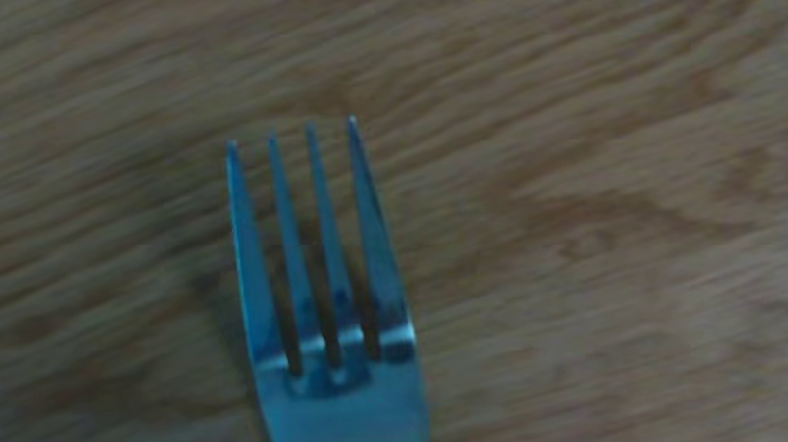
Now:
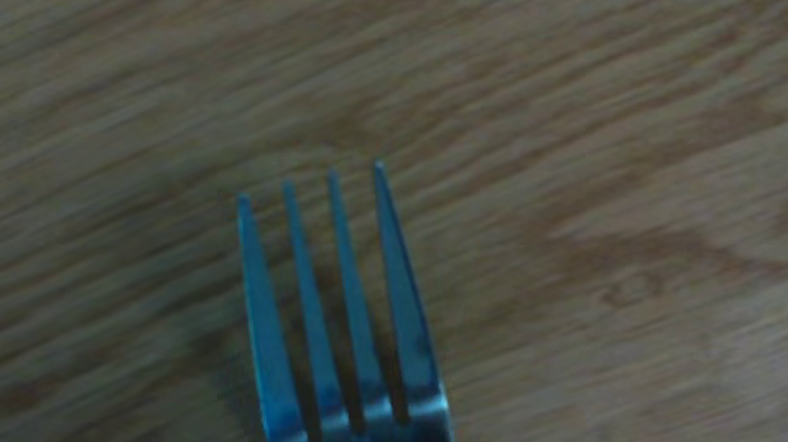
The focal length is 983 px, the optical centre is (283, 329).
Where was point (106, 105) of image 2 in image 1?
[119, 74]
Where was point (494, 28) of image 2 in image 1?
[468, 12]
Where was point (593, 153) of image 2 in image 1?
[555, 124]
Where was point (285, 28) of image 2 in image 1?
[281, 9]
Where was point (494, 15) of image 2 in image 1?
[469, 1]
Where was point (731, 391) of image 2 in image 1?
[676, 338]
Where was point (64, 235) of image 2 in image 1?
[79, 187]
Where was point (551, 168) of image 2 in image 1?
[517, 136]
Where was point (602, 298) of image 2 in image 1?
[560, 252]
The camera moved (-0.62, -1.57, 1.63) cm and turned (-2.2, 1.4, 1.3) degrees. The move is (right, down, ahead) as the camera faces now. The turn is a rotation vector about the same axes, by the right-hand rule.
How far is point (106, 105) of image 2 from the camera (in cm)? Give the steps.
Same point in image 1: (119, 74)
Lens distortion: small
With the camera's turn undone = (119, 74) rotated by (2.2, -1.4, -1.3) degrees = (86, 36)
Shift in y = 36 - 105 = -69 px
Pixels from centre = 36 - 329 = -293 px
Depth = (focal length * move down - pixels from centre * move ahead) / shift = (983 * (-1.57) - (-293) * 1.63) / (-69) = (-1543.31 - (-477.59)) / (-69) = -1065.72 / (-69) = 15.4 cm
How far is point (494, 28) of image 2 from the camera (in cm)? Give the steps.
Same point in image 1: (468, 12)
Lens distortion: small
With the camera's turn undone = (468, 12) rotated by (2.2, -1.4, -1.3) degrees = (438, -33)
Shift in y = -33 - 28 = -61 px
Pixels from centre = -33 - 329 = -362 px
Depth = (focal length * move down - pixels from centre * move ahead) / shift = (983 * (-1.57) - (-362) * 1.63) / (-61) = (-1543.31 - (-590.06)) / (-61) = -953.25 / (-61) = 15.6 cm
